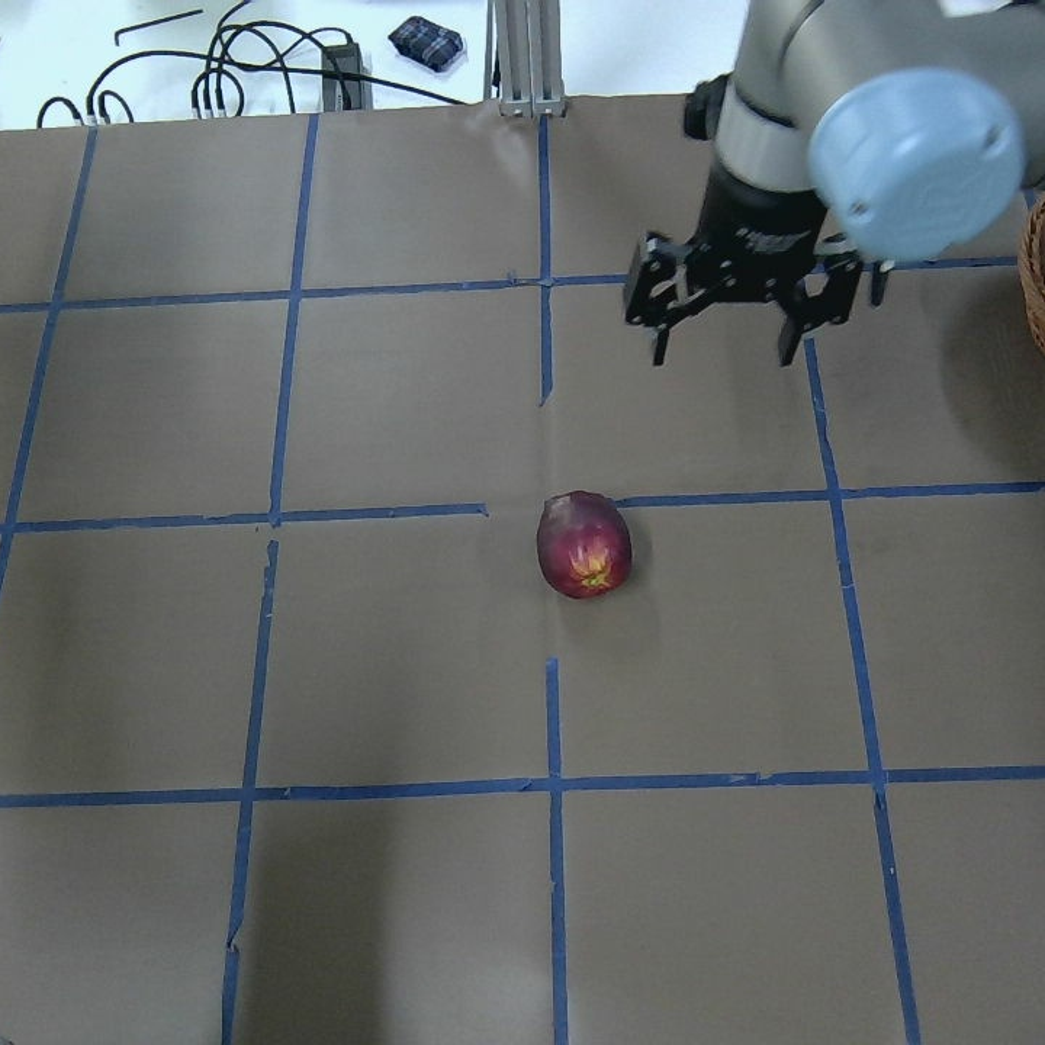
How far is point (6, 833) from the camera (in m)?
0.794
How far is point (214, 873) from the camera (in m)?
0.774
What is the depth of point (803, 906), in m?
0.741
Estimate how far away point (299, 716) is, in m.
0.823
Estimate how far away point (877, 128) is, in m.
0.408
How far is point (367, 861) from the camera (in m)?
0.771
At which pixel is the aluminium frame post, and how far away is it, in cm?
(523, 58), 99.9 cm
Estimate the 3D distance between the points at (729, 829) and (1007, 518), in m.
0.358
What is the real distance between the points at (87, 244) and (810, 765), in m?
0.856
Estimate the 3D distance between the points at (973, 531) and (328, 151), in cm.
73.8
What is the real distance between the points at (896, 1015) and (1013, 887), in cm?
12.8
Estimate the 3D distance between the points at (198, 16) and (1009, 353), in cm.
104.5
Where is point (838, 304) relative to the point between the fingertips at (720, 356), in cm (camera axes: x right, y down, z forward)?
6.6, -2.4, -6.1
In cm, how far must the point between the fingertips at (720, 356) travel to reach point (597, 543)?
17.1
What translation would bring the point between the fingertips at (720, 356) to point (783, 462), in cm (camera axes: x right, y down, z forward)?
8.5, 6.7, 16.1
